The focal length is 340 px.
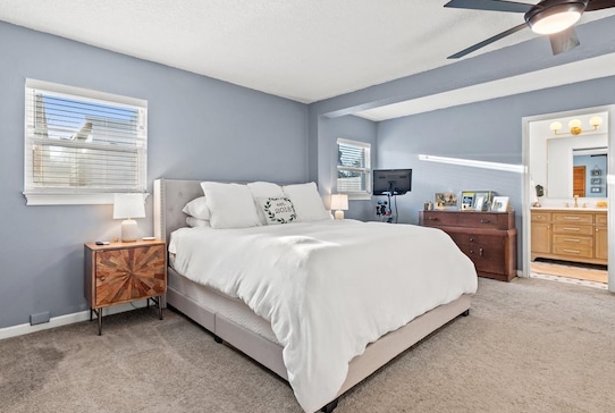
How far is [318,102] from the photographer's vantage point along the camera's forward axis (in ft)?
16.5

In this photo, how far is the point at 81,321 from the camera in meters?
3.02

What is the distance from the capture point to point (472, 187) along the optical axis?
519 centimetres

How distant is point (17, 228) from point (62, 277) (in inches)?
21.0

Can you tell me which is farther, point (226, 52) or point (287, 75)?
point (287, 75)

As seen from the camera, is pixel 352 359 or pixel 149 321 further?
pixel 149 321

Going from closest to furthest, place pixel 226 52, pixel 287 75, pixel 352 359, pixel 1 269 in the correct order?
1. pixel 352 359
2. pixel 1 269
3. pixel 226 52
4. pixel 287 75

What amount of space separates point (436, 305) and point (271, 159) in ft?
9.42

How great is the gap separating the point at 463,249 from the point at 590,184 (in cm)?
257

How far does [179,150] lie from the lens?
3.67 metres

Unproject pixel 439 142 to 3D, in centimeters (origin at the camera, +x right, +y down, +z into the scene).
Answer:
(213, -104, 553)

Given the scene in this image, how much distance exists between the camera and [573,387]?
2032 millimetres

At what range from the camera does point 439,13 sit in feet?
8.44

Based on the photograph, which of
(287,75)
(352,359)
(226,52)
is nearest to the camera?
(352,359)

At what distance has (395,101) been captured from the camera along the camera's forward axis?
13.9 ft

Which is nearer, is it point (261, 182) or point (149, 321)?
point (149, 321)

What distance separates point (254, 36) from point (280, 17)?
0.41m

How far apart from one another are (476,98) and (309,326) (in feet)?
15.1

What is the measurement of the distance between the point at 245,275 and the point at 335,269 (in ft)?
2.05

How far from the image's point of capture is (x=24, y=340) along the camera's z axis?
263 cm

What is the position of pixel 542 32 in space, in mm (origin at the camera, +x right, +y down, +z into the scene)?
(1470, -1090, 2121)

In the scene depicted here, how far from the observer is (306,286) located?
1786 mm

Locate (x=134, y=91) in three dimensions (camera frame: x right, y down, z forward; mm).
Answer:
(-1720, -1146, 3338)
